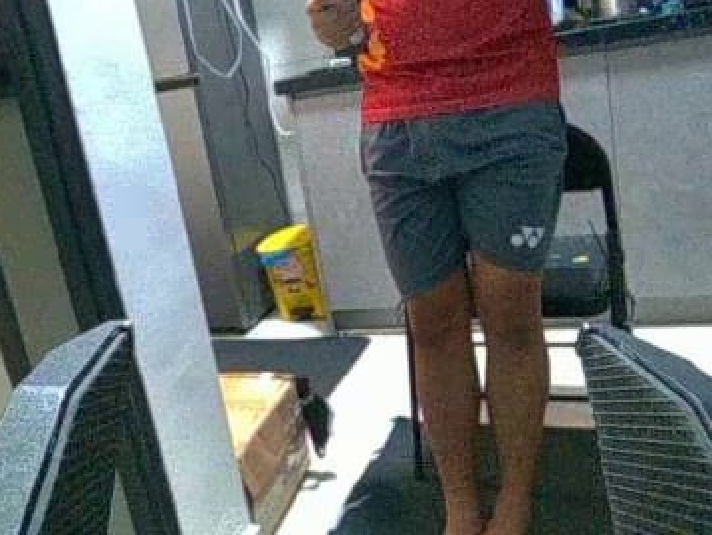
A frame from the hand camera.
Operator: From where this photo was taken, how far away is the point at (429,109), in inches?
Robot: It's roughly 48.6 in from the lens.
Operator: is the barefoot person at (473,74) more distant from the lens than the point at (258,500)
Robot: no
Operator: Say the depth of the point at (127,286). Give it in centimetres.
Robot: Looks like 110.1 cm.
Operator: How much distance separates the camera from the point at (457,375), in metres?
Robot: Maybe 1.354 m.
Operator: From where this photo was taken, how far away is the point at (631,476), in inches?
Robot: 4.0 in from the camera.
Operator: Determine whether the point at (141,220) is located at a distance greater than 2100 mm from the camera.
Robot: no
